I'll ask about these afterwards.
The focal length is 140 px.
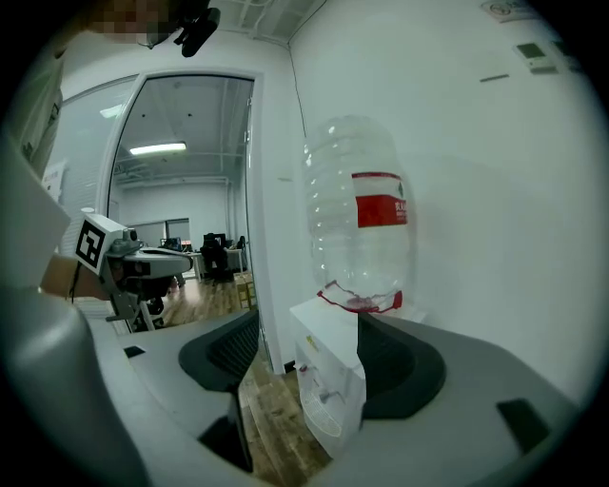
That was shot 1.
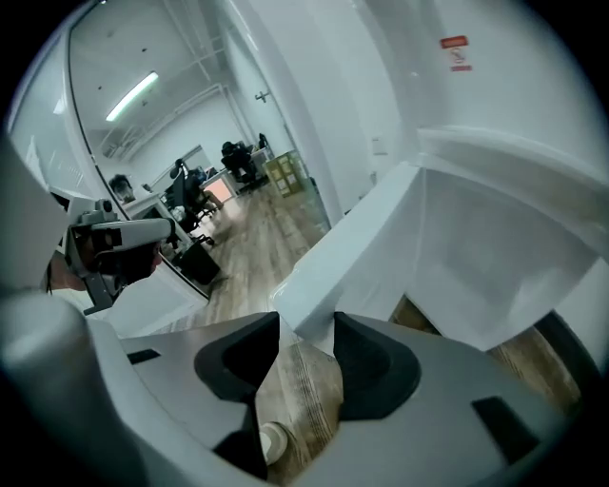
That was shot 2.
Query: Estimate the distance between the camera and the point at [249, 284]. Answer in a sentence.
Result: From the viewpoint of this photo, the point at [249, 284] is 75.8 cm away.
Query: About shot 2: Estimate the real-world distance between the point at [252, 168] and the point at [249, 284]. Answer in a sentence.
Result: The point at [252, 168] and the point at [249, 284] sit about 298.5 cm from each other.
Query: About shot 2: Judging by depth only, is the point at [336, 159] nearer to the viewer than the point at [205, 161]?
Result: yes
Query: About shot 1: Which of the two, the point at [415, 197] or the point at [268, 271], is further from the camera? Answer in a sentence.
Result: Between the point at [415, 197] and the point at [268, 271], the one lying at greater depth is the point at [268, 271].
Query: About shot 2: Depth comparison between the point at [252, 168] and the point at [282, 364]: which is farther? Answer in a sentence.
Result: Of the point at [252, 168] and the point at [282, 364], the camera is farther from the point at [252, 168].
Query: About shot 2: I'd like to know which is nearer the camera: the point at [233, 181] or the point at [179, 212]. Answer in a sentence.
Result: For the point at [233, 181] versus the point at [179, 212], closer to the camera is the point at [179, 212].
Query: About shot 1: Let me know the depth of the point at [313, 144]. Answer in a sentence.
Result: The estimated depth of the point at [313, 144] from the camera is 28.1 cm.
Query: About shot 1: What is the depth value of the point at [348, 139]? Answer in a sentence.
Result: Along the camera's viewing axis, the point at [348, 139] is 23.5 cm out.
